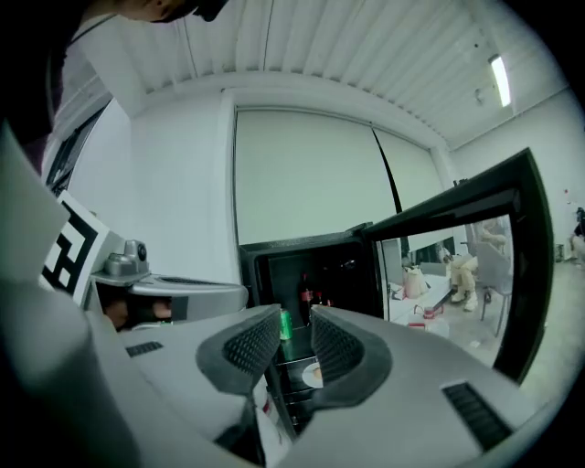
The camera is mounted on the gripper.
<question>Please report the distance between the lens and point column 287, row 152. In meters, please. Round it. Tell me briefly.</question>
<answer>From where the picture was taken, point column 287, row 152 is about 1.18 metres away.</answer>
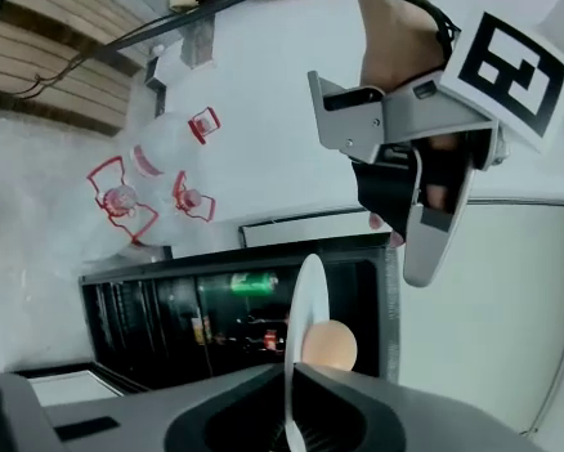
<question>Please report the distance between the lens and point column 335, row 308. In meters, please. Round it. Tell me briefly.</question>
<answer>From where the picture was taken, point column 335, row 308 is about 0.54 metres away.</answer>
